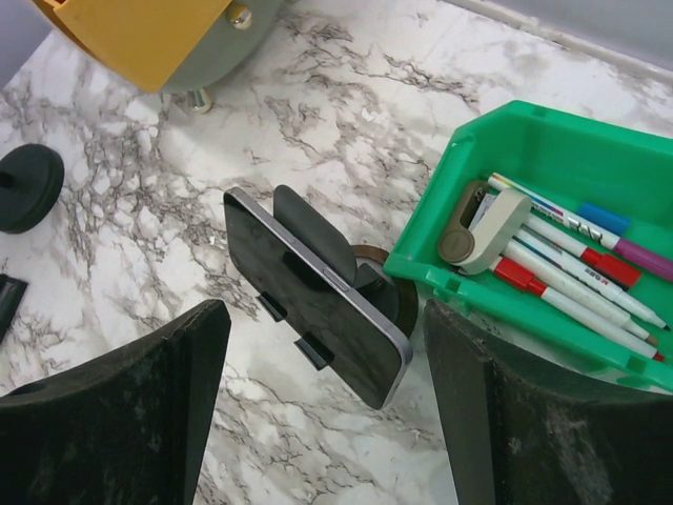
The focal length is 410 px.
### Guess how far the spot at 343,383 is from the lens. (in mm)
About 304 millimeters

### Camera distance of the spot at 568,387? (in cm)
About 6.9 centimeters

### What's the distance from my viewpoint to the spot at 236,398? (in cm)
About 32.8 centimeters

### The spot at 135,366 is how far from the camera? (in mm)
About 85 millimeters

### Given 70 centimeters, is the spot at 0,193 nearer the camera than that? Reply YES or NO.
YES

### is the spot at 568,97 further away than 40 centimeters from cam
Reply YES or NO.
NO

